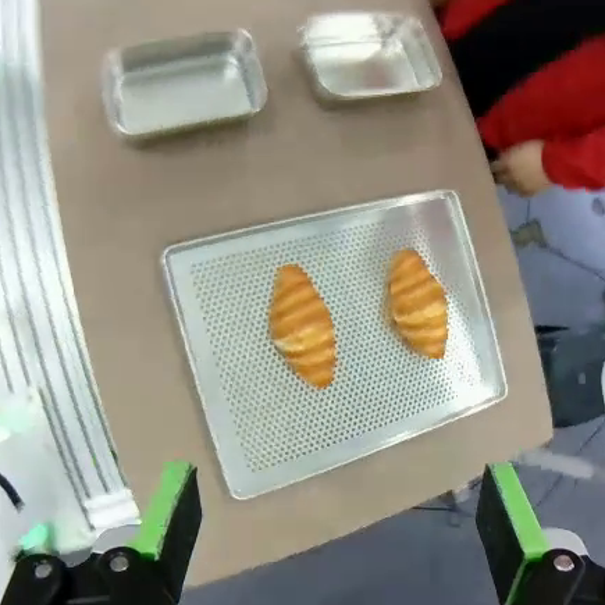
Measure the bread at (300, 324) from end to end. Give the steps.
Physical size ≈ 13.9 cm
Opposite edges: (292, 264), (309, 383)
Size in the image = √((309 - 292)² + (383 - 264)²) = 120 px
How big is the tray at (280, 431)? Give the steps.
Physical size ≈ 30.8 cm
Opposite edges: (306, 217), (370, 453)
Size in the image = √((370 - 306)² + (453 - 217)²) = 245 px
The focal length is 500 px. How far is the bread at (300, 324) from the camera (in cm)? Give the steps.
Distance = focal length × physical size / size in the image = 500 × 13.9 / 120 = 57.9 cm
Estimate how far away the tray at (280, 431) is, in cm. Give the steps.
Distance = focal length × physical size / size in the image = 500 × 30.8 / 245 = 62.9 cm
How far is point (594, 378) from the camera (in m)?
1.380
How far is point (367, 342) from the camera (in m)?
0.636
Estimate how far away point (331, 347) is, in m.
0.580
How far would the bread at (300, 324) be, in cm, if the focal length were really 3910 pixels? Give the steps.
Distance = focal length × physical size / size in the image = 3910 × 13.9 / 120 = 452.9 cm
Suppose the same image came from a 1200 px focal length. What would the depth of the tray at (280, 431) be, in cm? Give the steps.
Distance = focal length × physical size / size in the image = 1200 × 30.8 / 245 = 150.9 cm
